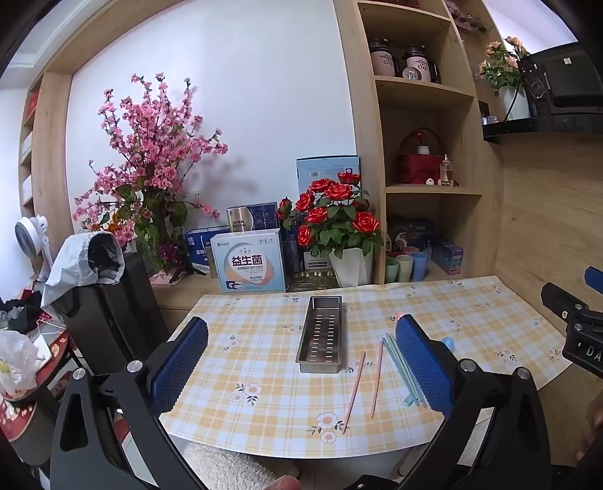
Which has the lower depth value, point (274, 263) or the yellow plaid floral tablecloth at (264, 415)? yellow plaid floral tablecloth at (264, 415)
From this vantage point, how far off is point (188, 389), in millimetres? 413
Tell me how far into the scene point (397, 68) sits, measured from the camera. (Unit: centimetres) 70.7
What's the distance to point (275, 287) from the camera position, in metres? 0.913
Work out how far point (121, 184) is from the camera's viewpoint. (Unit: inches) 30.5
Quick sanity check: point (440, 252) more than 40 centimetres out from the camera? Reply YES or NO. YES.
